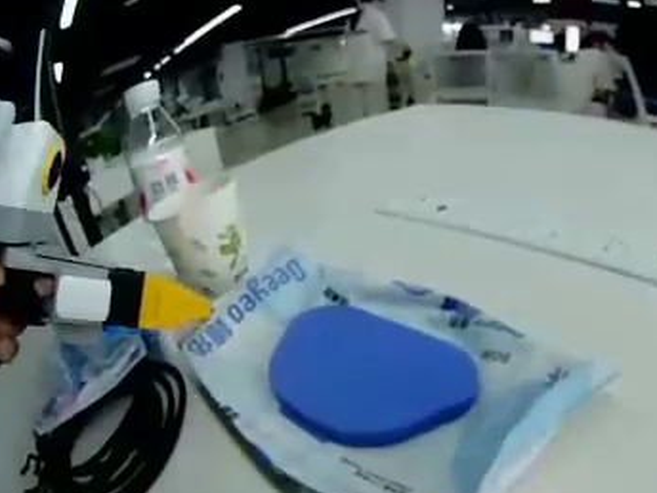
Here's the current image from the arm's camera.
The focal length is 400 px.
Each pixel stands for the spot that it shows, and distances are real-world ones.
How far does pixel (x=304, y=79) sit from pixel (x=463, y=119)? 5138 millimeters
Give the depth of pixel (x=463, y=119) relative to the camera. 727 millimeters
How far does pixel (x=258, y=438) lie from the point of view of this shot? 158 millimeters
